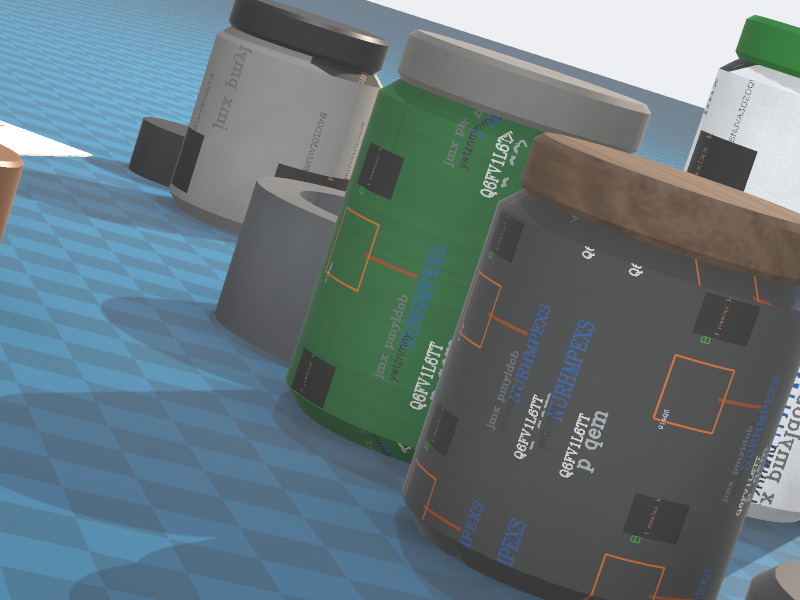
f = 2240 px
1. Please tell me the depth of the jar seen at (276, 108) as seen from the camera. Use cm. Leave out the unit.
94.7
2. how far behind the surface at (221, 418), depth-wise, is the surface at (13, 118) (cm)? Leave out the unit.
48.4
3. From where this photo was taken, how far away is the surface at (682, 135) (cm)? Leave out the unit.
354.8
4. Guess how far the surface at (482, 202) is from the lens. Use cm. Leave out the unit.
61.9
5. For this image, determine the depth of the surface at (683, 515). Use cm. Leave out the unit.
53.5
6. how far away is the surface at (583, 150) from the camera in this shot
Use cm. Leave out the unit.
54.3
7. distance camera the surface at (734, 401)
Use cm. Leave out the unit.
53.2
